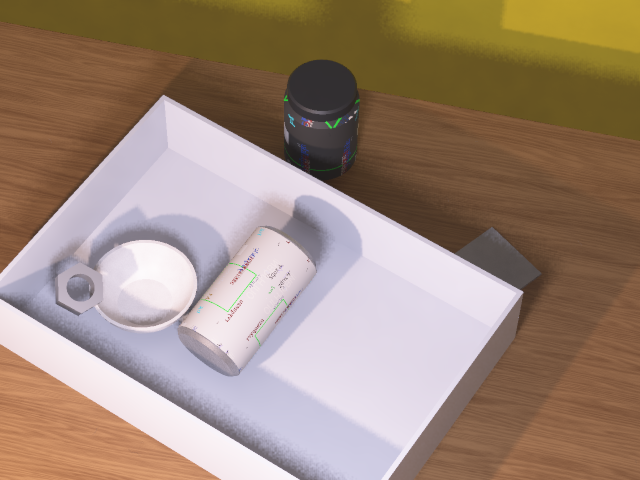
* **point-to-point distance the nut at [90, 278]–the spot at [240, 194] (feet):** 0.6
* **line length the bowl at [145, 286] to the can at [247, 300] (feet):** 0.4
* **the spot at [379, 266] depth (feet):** 5.8
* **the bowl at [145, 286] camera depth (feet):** 5.8
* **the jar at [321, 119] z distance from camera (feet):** 5.8
